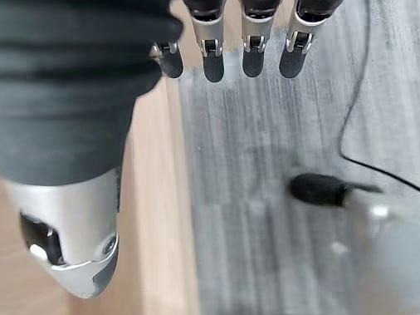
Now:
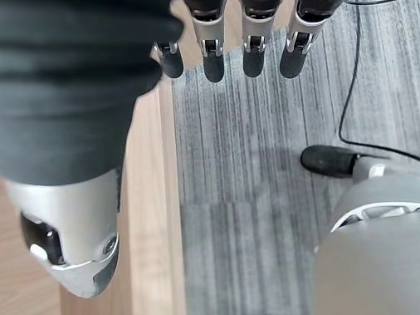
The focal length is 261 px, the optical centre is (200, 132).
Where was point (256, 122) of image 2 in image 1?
[267, 118]
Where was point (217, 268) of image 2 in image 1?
[231, 270]
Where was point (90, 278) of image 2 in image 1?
on the gripper
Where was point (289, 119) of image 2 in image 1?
[302, 113]
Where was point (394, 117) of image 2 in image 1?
[413, 108]
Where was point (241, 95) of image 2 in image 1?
[251, 91]
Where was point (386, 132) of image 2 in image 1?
[405, 124]
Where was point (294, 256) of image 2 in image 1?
[311, 255]
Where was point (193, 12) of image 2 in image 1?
on the gripper
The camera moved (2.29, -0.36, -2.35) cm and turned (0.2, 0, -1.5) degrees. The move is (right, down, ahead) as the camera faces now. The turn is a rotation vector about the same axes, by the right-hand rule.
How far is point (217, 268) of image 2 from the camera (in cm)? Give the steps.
In image 1: (231, 270)
Lens distortion: small
With the camera's turn undone = (231, 270) rotated by (-0.2, 0, 1.5) degrees = (227, 272)
Disparity in x = 227 − 217 = 10 px
Pixels from centre = 227 − 200 = 27 px
Depth = (focal length × move right − pixels from centre × move ahead) / disparity = (261 × 2.29 − 27 × (-2.35)) / 10 = (597.69 − (-63.45)) / 10 = 661.14 / 10 = 66.1 cm
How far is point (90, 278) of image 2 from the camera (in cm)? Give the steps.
In image 1: it moves with the camera, so can't triangulate
Estimated depth ≈ 8.6 cm
